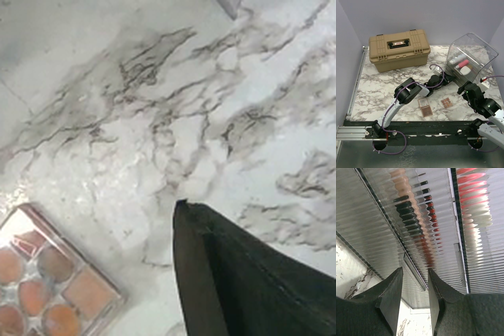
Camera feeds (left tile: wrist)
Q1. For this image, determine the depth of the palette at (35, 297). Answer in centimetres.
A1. 30.8 cm

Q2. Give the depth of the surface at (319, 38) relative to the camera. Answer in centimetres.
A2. 28.2 cm

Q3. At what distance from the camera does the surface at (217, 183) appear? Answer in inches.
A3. 11.5 in

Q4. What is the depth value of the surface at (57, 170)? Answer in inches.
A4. 12.2 in

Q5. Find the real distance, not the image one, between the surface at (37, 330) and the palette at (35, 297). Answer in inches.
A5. 0.7 in

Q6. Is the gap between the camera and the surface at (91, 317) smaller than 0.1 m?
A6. No

